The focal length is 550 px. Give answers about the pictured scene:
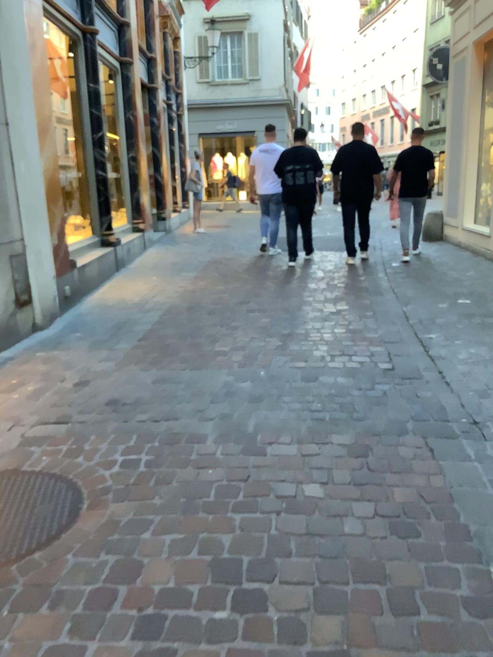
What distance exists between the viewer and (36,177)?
4.44 meters

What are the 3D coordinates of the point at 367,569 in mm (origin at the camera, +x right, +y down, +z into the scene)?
(380, 776, 1723)

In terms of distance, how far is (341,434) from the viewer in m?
2.64

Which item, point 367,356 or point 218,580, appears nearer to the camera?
point 218,580

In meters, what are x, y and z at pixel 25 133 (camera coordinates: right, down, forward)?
(-1.72, -1.47, 4.32)

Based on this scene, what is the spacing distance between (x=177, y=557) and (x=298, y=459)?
773 mm

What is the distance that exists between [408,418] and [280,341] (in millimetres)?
1481

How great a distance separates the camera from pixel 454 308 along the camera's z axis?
475cm

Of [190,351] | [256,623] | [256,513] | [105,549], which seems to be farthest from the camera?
[190,351]

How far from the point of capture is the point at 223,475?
2.31 metres

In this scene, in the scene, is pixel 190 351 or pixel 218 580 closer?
pixel 218 580

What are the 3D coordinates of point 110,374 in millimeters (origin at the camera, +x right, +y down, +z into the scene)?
(-878, 348, 3590)

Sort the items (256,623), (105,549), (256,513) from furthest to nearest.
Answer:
(256,513), (105,549), (256,623)

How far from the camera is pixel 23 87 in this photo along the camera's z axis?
14.0ft

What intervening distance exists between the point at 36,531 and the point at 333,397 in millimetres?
1673

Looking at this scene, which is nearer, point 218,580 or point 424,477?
point 218,580

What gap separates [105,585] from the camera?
171 centimetres

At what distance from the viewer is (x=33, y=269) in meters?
4.51

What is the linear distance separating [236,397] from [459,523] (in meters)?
1.45

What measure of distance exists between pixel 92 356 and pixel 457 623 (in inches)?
118

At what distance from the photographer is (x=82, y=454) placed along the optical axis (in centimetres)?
258

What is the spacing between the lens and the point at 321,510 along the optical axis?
2029mm

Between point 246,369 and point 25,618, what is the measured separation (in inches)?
84.1
